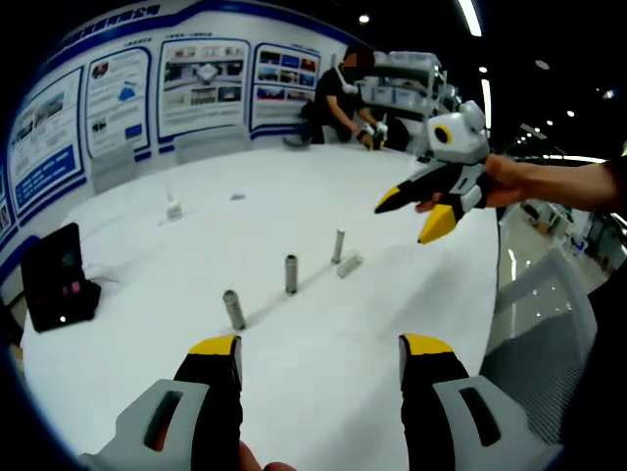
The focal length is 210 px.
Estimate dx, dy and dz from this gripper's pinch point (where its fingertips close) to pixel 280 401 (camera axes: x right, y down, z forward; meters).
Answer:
(-0.037, 0.090, 0.032)

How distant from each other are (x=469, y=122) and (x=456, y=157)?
5.2cm

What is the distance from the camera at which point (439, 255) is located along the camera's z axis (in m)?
0.361

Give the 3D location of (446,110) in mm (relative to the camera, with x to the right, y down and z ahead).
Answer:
(1987, -1998, 2273)

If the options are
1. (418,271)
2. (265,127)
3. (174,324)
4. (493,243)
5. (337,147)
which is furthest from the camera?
(265,127)

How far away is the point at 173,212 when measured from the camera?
363 millimetres

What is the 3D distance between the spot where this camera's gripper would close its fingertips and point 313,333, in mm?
111

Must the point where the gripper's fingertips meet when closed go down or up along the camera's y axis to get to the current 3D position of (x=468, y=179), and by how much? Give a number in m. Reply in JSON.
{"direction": "up", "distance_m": 0.127}

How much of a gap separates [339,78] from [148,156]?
176.8cm

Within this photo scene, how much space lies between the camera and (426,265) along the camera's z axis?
33.3 cm

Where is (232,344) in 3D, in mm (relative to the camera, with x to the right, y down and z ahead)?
(-40, 50, 85)

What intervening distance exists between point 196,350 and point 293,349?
5.68 inches

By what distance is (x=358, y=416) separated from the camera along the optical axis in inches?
5.45

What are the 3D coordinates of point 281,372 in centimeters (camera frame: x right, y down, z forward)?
(-3.5, 13.0, 17.4)

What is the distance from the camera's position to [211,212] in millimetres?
425

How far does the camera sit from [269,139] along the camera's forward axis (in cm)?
223.5

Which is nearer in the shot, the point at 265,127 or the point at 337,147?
the point at 337,147

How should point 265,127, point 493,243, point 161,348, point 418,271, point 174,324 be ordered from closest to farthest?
point 161,348, point 174,324, point 418,271, point 493,243, point 265,127

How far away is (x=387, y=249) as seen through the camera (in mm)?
364

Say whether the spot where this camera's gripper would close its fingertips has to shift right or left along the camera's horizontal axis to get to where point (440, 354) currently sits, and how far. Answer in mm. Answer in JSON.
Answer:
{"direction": "right", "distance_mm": 54}

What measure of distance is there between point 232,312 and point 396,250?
0.293 metres

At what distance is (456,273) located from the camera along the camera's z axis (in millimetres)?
319

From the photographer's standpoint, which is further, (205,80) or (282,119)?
(282,119)

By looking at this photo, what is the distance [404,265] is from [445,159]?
18.4 centimetres

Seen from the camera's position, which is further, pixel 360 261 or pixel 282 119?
pixel 282 119

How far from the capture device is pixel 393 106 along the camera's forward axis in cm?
194.7

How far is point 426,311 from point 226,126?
2276 millimetres
